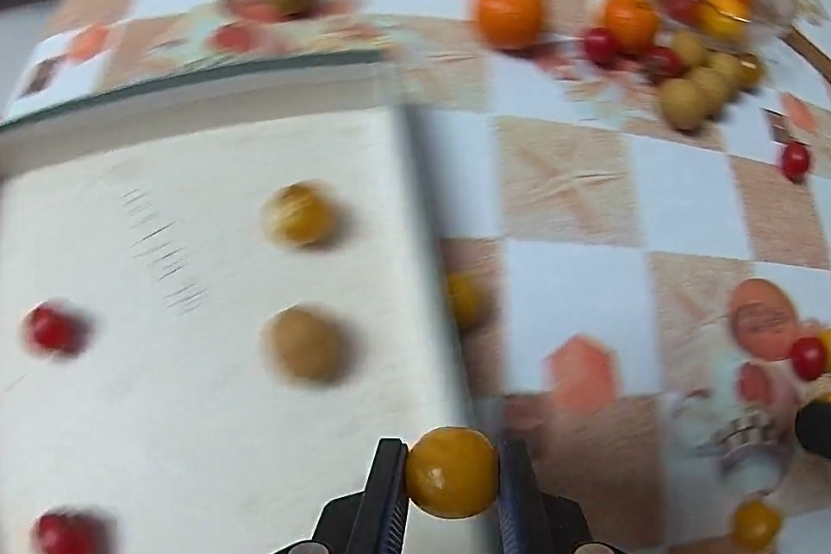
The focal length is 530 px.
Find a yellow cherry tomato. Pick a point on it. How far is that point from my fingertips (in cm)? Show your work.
Where the fingertips would meet: at (452, 455), depth ≈ 13.1 cm
Yellow cherry tomato: at (453, 473), depth ≈ 10.8 cm
Ahead = object depth - fingertip depth = 10.8 - 13.1 = -2.3 cm
Right of the fingertips ≈ 0.0 cm
Down from the fingertips ≈ -0.2 cm
Total distance = √(ahead² + right² + down²) = √((-2.3)² + 0.0² + (-0.2)²) = 2.3 cm
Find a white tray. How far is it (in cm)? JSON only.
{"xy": [173, 385], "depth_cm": 17.3}
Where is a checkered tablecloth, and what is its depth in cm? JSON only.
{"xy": [690, 195], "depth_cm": 23.9}
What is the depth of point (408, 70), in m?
0.232
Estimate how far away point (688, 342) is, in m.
0.217
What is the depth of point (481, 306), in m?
0.206
